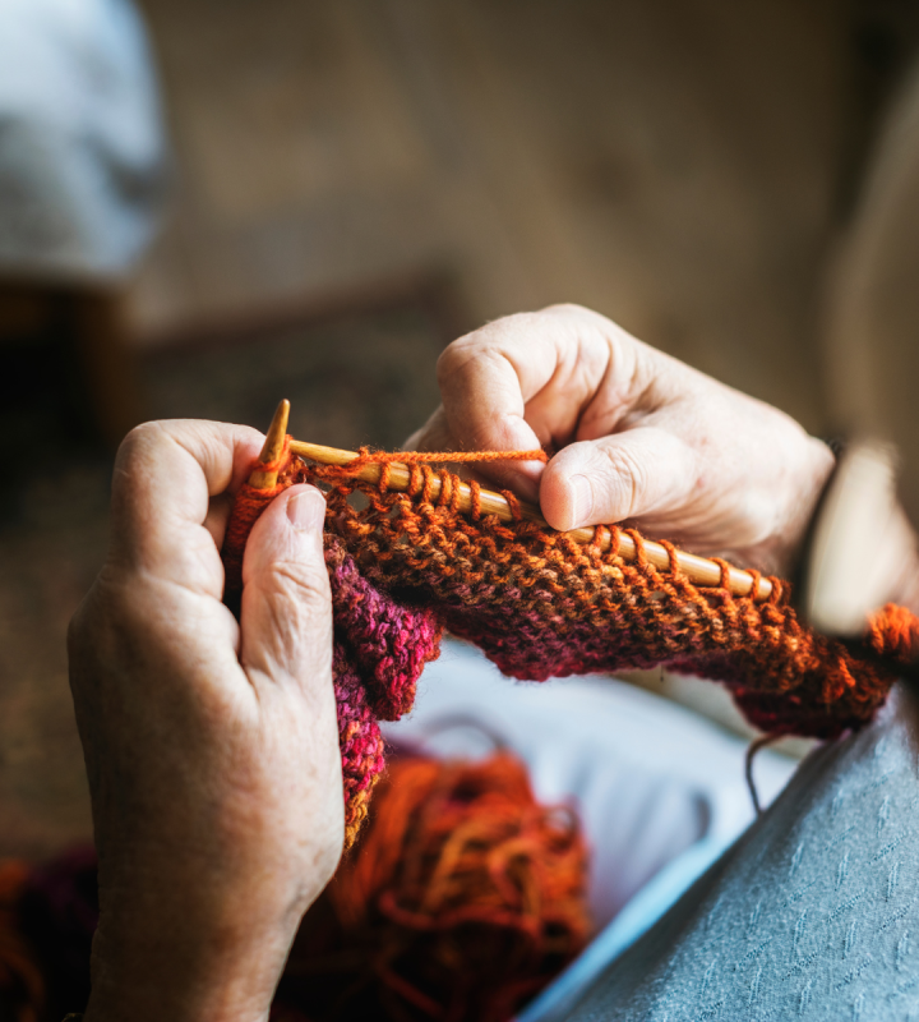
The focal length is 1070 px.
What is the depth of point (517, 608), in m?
0.31
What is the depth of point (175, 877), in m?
0.27
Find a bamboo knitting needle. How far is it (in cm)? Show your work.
Pixel: (504, 512)
Edge pixels: (267, 443), (769, 589)
Apparent span = sqrt((769 - 267)^2 + (589 - 443)^2) = 523 px
True span ≈ 15.5 cm
Depth = focal length * true span / apparent span = 1070 * 15.5 / 523 = 31.7 cm
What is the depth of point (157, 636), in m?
0.27
